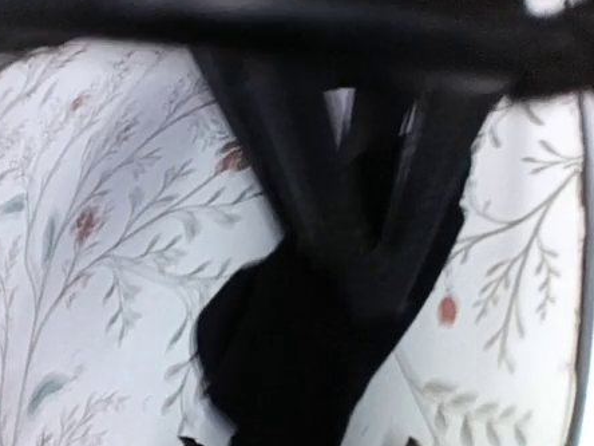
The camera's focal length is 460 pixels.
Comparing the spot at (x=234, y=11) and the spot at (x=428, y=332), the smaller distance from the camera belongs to the spot at (x=234, y=11).
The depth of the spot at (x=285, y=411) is 116 millimeters.
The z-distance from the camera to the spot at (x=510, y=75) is 84 millimeters.
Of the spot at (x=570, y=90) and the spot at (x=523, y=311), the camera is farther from the spot at (x=570, y=90).
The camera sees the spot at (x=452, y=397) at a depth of 107 millimeters.
